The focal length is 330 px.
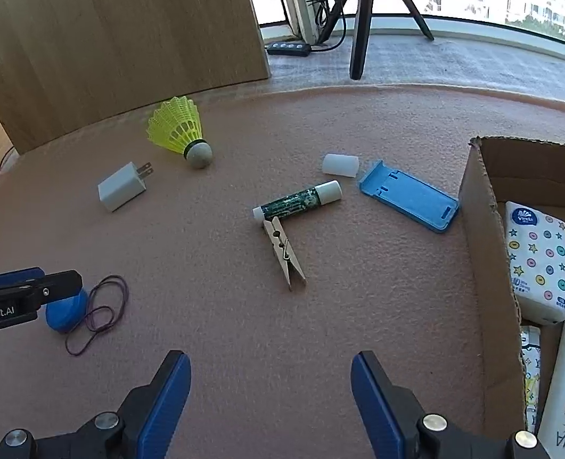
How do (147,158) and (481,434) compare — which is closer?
(481,434)

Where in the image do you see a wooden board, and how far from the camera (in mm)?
(108, 9), 337 mm

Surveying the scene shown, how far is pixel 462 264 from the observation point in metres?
0.209

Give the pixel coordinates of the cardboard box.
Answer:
(478, 233)

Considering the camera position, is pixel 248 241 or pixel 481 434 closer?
pixel 481 434

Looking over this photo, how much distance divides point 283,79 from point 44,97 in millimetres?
419

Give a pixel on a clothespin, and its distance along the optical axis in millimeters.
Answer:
(285,254), 231 millimeters

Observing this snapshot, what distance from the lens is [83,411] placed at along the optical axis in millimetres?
196

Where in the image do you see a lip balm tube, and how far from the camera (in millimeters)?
(297, 201), 252 millimeters

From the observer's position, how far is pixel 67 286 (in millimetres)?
195

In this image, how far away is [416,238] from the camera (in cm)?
22.9

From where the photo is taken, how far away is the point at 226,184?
0.301 meters

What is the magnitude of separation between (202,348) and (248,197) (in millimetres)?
134

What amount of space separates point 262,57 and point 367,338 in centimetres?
36.3

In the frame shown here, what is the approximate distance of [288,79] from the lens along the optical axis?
15.77 inches

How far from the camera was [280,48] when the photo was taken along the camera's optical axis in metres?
0.447

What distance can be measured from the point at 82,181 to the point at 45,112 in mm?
239

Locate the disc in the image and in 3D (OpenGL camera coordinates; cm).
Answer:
(68, 316), at (-18.8, -7.1, -23.7)

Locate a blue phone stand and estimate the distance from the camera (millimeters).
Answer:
(409, 201), 243 millimeters

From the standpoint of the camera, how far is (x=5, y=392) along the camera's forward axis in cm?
21.7

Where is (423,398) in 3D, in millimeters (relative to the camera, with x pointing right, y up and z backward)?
(86, -98, -164)

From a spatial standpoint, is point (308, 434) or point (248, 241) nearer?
point (308, 434)

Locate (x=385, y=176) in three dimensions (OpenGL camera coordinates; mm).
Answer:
(87, 46, -266)
